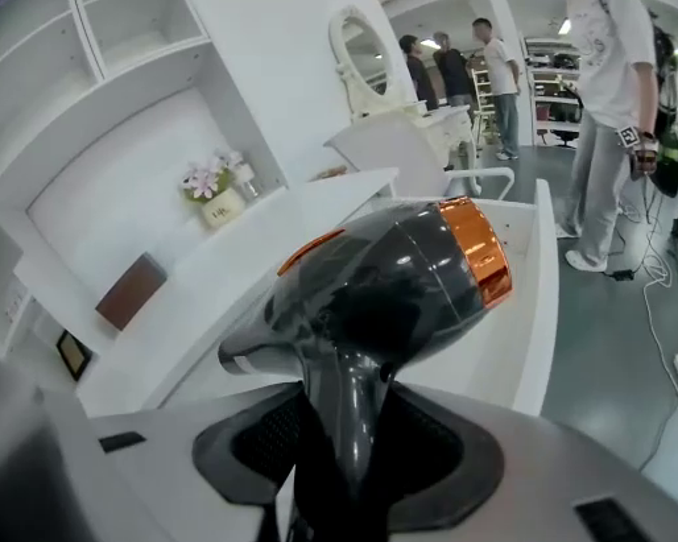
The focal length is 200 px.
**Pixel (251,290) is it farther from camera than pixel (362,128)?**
No

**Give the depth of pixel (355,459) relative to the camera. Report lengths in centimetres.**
6.7 centimeters

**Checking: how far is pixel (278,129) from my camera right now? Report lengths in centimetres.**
76.0 centimeters

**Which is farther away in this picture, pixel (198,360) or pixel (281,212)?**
Pixel (281,212)

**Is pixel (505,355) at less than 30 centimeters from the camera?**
Yes

